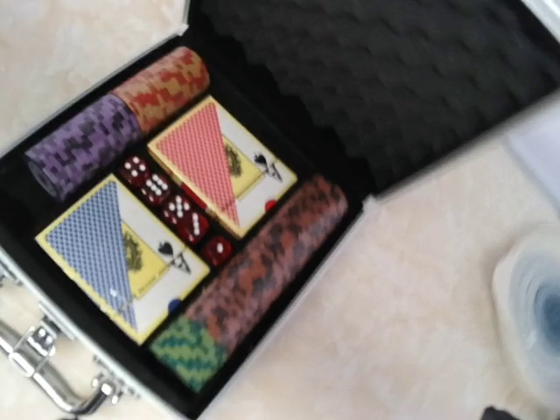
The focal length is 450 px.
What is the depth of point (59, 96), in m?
0.309
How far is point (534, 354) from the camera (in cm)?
37.4
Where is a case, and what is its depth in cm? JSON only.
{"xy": [362, 91], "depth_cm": 26.6}
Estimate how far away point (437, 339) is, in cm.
35.4
